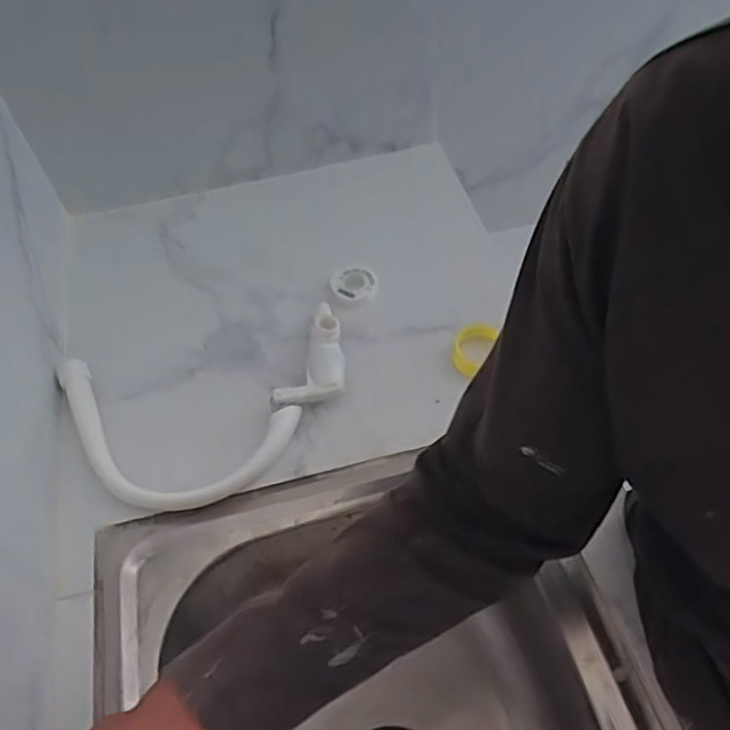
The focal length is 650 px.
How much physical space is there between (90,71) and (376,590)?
71.9 centimetres

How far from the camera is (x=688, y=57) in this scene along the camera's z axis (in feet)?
0.796

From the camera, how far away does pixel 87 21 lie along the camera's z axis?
0.662 meters

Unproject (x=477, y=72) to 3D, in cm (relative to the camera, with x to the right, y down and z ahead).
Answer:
(15.4, -40.2, 88.7)

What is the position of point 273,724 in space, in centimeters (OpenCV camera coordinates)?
(-5.5, 21.6, 38.8)

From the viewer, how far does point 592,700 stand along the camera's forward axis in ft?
1.631

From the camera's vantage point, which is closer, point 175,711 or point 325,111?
point 175,711

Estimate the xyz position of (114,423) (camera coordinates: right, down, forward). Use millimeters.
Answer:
(-249, 59, 643)

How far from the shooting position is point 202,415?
65.3cm

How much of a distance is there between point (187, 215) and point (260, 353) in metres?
0.259

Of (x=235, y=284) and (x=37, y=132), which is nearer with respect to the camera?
(x=235, y=284)

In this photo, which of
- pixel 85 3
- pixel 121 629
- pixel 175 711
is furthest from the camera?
pixel 85 3

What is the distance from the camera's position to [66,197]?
1.139 m

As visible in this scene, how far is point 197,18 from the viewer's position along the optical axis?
0.633 m

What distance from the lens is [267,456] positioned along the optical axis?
621 millimetres

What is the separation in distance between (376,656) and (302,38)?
2.287 feet

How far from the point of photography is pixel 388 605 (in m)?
0.404

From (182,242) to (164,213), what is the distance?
0.193ft

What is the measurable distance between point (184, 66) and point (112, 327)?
0.323m

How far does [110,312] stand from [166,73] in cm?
32.7

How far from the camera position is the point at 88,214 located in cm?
84.1

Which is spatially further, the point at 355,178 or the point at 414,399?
the point at 355,178

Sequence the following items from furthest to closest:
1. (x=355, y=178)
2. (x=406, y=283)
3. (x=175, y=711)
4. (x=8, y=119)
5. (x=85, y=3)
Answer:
(x=406, y=283)
(x=355, y=178)
(x=8, y=119)
(x=85, y=3)
(x=175, y=711)
